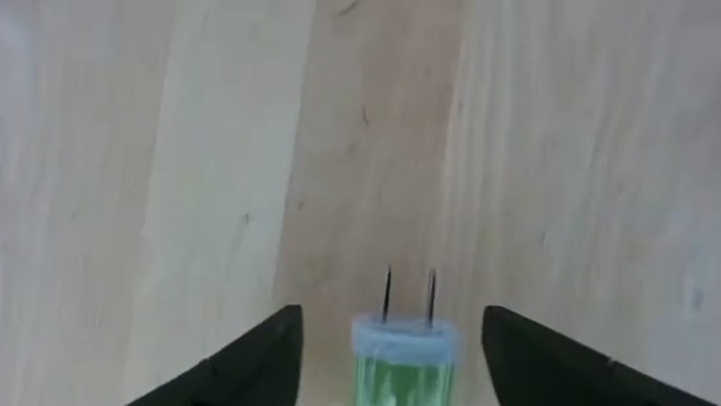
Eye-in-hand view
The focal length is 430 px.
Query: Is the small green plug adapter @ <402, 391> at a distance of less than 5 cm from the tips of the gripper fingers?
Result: Yep.
